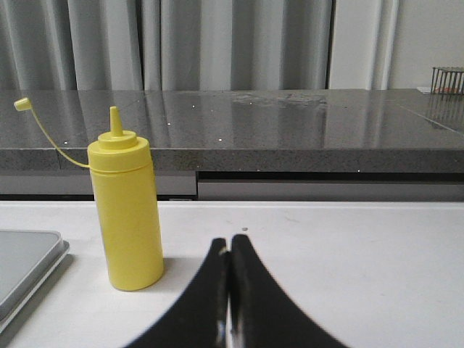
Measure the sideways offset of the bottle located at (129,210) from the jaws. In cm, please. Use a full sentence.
The side offset from the fingertips to the bottle located at (129,210) works out to 10.7 cm left.
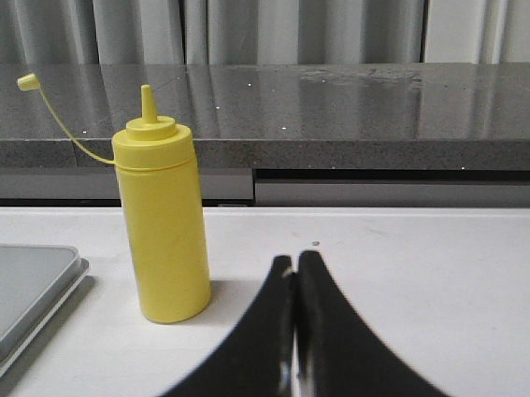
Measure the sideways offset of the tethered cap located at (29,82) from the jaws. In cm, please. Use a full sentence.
The side offset from the fingertips to the tethered cap located at (29,82) works out to 18.3 cm left.
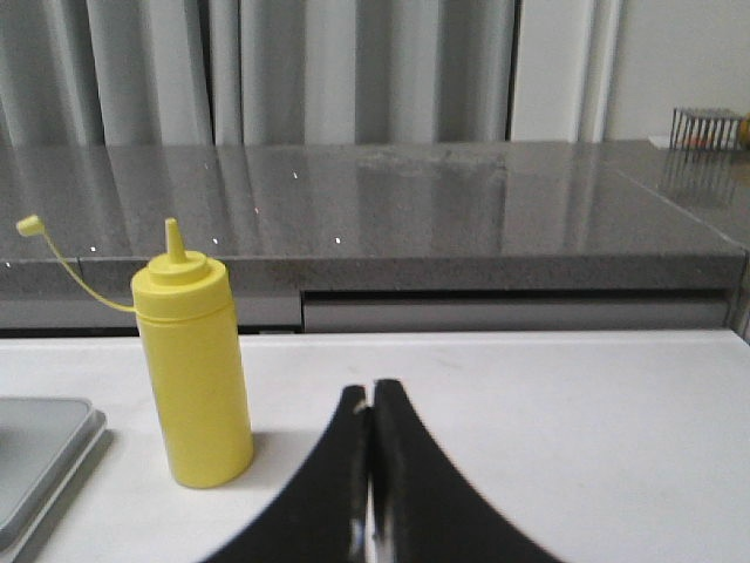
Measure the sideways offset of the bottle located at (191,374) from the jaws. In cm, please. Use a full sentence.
The side offset from the fingertips to the bottle located at (191,374) works out to 12.4 cm left.
